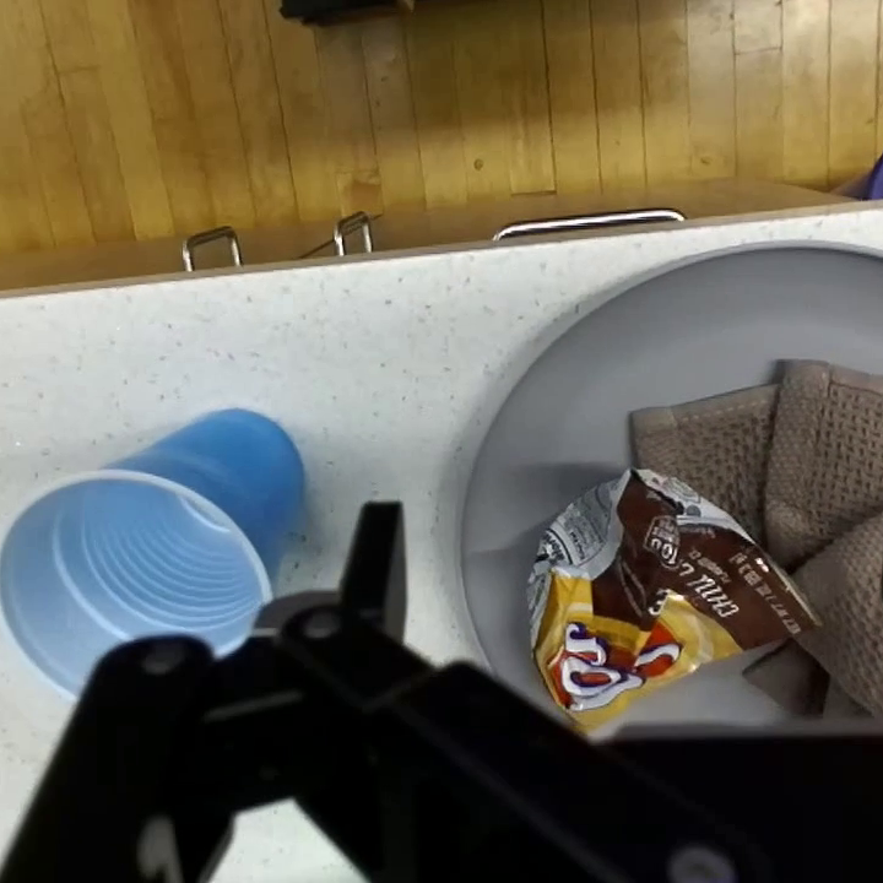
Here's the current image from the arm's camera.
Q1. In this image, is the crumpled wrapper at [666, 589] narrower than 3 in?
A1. nope

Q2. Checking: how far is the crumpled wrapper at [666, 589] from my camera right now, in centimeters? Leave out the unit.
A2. 35.4

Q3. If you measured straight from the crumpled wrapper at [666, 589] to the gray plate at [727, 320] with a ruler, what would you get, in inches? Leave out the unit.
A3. 4.4

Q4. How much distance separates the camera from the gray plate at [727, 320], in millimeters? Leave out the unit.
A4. 361

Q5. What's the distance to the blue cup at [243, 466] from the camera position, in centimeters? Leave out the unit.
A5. 33.0

